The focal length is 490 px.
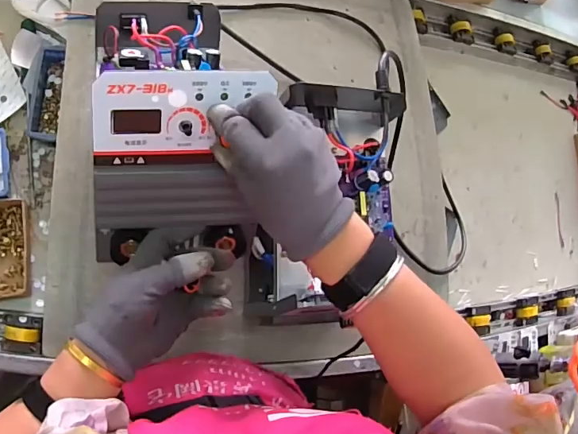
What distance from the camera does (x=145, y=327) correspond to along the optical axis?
14.03 inches

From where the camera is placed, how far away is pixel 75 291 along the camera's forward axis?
0.534 m

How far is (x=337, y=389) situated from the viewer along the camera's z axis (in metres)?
1.237

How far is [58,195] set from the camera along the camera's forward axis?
56.1cm

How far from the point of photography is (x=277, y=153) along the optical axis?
0.318 metres

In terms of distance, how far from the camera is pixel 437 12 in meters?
0.904

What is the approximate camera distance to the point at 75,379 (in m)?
0.325

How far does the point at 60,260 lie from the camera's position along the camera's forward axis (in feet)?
1.799

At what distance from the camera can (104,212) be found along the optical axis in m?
0.390

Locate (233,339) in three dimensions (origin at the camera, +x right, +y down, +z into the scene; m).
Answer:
(-0.065, 0.158, 0.619)
